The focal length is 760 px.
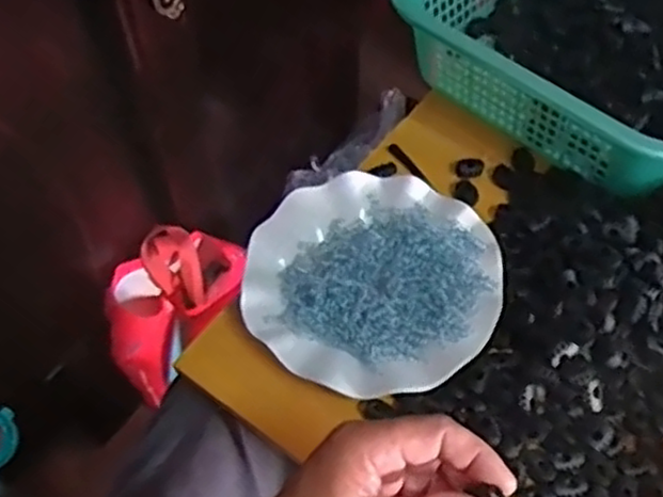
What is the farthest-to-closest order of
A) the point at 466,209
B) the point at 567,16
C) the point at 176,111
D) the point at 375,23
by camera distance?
the point at 375,23 → the point at 176,111 → the point at 567,16 → the point at 466,209

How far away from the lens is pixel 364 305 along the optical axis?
541mm

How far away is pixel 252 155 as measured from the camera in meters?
1.014

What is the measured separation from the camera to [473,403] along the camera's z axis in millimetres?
512

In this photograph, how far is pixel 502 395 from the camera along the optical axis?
0.510m

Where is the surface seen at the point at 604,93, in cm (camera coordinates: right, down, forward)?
(23.2, -13.2, 65.4)

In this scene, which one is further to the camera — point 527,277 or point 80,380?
point 80,380

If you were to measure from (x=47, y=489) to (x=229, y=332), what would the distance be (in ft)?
1.694

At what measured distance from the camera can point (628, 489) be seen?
0.483 m

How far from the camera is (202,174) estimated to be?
3.156 feet

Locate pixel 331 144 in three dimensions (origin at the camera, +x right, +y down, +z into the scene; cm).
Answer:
(0.0, -16.3, 119.7)

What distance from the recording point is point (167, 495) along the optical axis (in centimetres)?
52.0

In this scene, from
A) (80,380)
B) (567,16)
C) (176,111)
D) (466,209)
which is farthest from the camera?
(80,380)

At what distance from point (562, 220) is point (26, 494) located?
0.701m

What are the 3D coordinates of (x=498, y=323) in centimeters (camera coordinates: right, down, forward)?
(11.5, 5.2, 53.2)

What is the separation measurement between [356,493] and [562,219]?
31.2cm

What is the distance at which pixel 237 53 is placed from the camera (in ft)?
2.871

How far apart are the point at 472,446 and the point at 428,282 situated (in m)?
0.193

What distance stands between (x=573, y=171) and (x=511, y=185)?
49 millimetres

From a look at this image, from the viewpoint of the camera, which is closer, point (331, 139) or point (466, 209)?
point (466, 209)

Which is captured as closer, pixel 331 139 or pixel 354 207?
pixel 354 207

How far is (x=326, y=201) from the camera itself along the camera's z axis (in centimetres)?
59.6

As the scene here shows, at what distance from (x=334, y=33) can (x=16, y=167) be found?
55.4 centimetres
